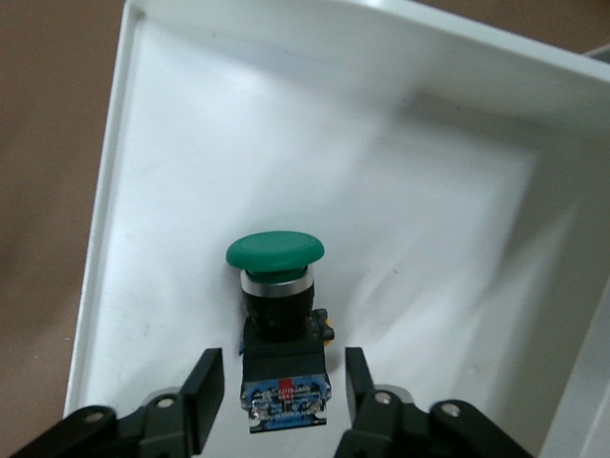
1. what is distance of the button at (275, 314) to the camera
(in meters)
0.177 meters
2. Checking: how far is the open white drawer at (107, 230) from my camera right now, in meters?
0.215 meters
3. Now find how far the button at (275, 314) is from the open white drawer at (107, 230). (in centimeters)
11.6 centimeters
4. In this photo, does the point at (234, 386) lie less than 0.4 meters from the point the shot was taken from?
Yes
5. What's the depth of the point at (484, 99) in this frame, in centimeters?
20.0 centimeters
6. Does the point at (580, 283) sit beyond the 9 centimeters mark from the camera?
Yes
